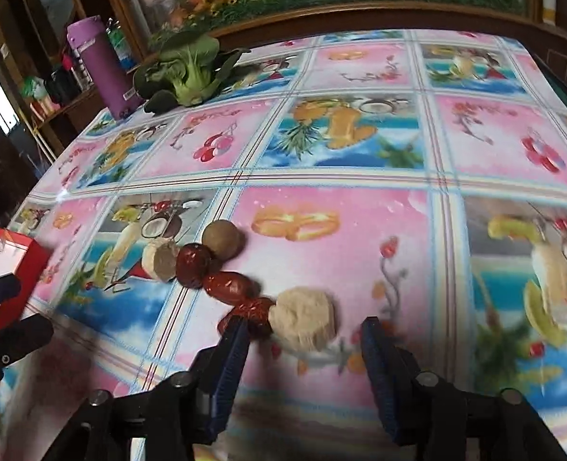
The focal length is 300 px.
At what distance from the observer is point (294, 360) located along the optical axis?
119 mm

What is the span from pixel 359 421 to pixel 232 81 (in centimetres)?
41.7

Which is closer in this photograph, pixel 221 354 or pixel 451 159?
pixel 221 354

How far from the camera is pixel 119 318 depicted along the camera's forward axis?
158 mm

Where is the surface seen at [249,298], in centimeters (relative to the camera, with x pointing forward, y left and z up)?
(13.8, 1.7, -3.2)

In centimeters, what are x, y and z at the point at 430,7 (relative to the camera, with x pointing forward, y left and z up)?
(72.3, -49.4, 80.2)

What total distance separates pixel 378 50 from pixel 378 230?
29.5 cm

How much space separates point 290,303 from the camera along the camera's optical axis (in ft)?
0.409

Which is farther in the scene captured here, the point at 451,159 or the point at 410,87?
the point at 410,87

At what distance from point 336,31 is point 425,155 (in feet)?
3.296

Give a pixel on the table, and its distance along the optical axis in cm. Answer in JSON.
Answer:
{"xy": [476, 153], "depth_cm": 17.1}

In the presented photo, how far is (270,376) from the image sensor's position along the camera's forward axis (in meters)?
0.116

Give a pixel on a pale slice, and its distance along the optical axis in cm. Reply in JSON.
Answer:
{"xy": [161, 261], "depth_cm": 15.5}

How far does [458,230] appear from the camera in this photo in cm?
13.7

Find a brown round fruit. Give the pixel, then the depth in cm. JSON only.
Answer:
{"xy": [223, 239], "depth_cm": 15.4}

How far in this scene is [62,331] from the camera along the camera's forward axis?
0.164 meters

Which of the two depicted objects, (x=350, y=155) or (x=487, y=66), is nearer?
(x=350, y=155)

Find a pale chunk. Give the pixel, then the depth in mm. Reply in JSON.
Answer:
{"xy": [306, 320], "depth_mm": 118}

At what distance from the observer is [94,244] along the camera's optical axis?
21.6cm

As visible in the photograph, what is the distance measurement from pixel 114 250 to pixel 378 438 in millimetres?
213

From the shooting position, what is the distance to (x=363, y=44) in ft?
1.099
